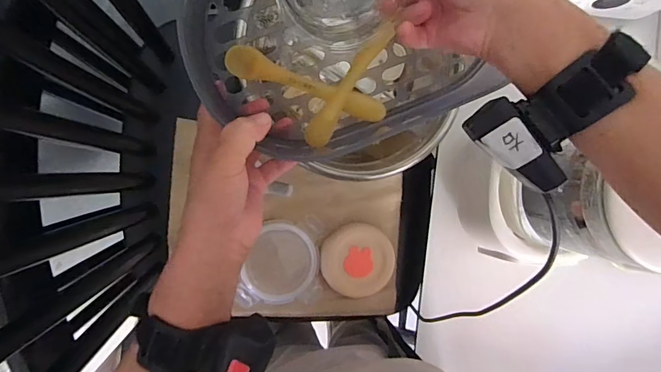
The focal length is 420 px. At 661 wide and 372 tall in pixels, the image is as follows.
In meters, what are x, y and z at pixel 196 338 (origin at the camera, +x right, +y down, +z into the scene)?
(-0.092, 0.105, 0.286)

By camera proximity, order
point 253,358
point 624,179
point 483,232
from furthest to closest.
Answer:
1. point 483,232
2. point 253,358
3. point 624,179

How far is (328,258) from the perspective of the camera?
1.848 feet

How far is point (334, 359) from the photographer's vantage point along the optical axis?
45.3 cm

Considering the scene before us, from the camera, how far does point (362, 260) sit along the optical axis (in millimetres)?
564

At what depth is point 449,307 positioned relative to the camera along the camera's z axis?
0.552 meters

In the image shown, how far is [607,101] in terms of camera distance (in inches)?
9.27

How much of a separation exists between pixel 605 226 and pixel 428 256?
255 millimetres

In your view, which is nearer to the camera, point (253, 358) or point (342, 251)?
point (253, 358)

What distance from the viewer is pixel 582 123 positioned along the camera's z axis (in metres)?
0.244

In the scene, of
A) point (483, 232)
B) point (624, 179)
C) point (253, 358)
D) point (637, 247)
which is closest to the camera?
point (624, 179)

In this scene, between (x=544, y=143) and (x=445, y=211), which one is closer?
(x=544, y=143)

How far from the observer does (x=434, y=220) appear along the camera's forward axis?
56.7 cm

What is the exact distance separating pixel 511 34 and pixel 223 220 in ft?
0.725

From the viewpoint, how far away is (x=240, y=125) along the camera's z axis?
273 mm

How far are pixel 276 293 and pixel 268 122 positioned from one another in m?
0.328

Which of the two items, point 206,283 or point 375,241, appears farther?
point 375,241

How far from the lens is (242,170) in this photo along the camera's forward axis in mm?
278

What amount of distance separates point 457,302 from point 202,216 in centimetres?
39.7

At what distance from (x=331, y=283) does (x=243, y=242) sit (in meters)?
0.283

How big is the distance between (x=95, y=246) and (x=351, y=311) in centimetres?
42.0

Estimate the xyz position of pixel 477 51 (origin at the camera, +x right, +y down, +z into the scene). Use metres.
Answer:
(0.098, -0.090, 0.278)

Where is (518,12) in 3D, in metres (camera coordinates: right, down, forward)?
(0.114, -0.105, 0.252)
